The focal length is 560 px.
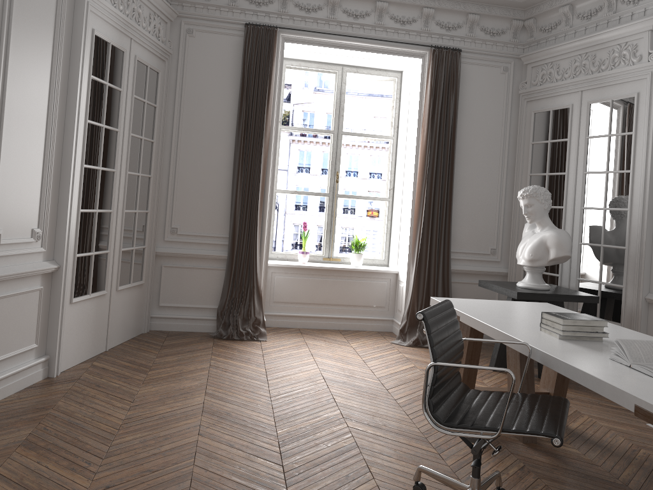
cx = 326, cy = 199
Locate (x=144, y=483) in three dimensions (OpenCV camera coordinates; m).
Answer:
(-0.83, 1.30, 2.58)

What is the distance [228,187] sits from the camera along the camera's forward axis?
18.8 feet

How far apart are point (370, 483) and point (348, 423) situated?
0.75 m

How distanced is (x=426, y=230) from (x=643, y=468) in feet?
10.1

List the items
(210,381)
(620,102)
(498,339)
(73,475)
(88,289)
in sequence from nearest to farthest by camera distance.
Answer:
(73,475) → (498,339) → (210,381) → (88,289) → (620,102)

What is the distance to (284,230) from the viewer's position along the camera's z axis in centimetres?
935

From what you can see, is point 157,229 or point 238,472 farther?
point 157,229

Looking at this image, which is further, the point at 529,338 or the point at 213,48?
the point at 213,48

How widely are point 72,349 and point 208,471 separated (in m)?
1.97

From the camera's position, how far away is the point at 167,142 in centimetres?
563

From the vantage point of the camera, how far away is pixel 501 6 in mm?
6079

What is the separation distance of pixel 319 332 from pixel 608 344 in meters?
3.61

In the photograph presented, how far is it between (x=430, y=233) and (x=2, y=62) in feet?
13.7

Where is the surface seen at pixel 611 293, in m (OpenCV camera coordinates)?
(2.51, 0.83, 4.96)

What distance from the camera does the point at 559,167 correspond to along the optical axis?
18.4 ft

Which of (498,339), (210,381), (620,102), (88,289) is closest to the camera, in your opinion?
(498,339)

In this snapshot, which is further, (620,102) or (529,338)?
(620,102)

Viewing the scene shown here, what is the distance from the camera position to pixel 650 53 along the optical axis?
481cm

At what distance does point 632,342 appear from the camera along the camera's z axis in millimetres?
2431

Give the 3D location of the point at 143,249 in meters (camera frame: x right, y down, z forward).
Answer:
(-1.72, 0.47, 5.29)

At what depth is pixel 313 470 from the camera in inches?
112

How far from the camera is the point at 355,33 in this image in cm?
591

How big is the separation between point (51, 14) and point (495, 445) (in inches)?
154
